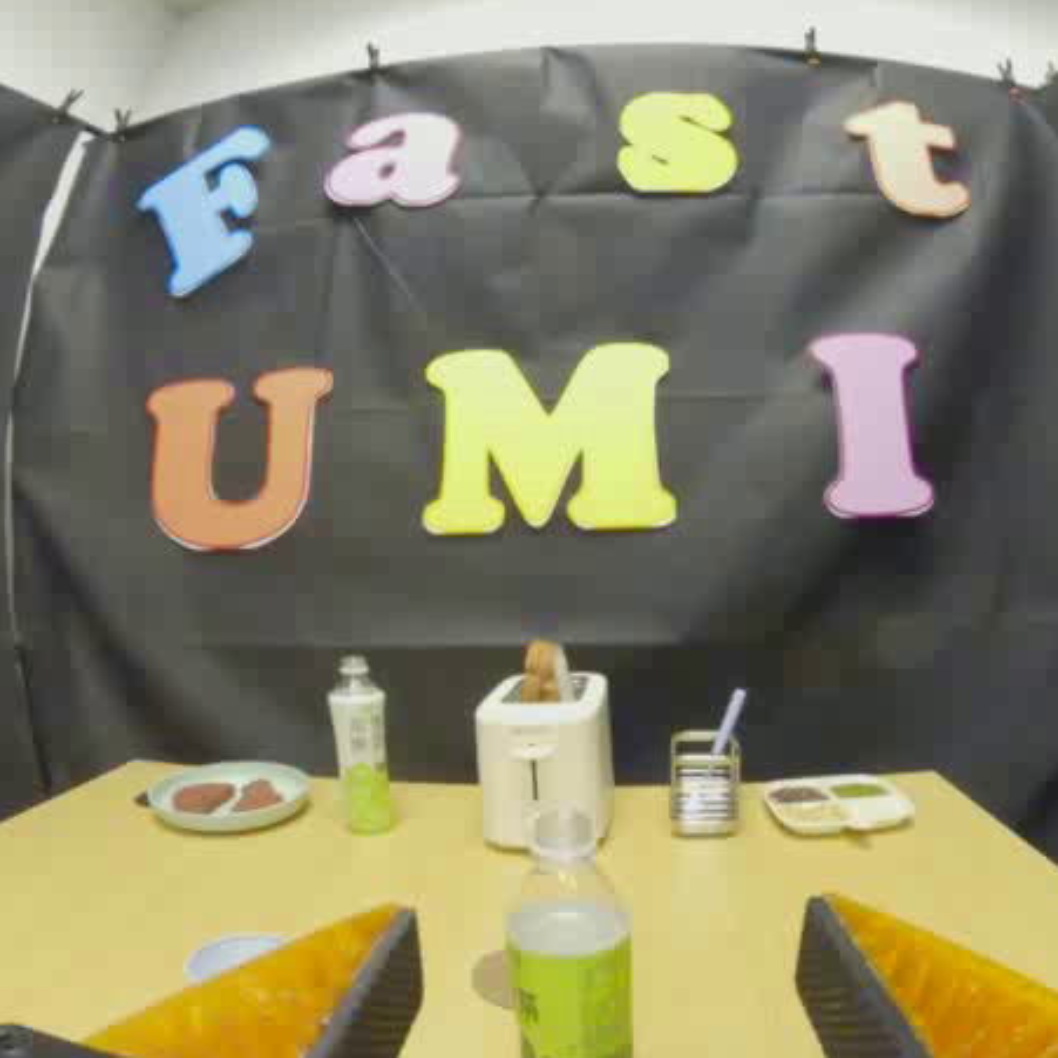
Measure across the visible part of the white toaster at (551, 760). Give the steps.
Physical size ≈ 13.2 cm
Opposite edges: (477, 764), (610, 758)
Size in pixels = √((610 − 477)² + (764 − 758)²) = 133 px
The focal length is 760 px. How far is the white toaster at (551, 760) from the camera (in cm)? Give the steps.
Depth = focal length × physical size / size in pixels = 760 × 13.2 / 133 = 75.4 cm
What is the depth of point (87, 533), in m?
0.980
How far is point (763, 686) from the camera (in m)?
1.017
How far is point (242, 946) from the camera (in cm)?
37.5
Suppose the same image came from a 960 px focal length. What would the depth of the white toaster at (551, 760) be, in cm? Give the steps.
Depth = focal length × physical size / size in pixels = 960 × 13.2 / 133 = 95.3 cm
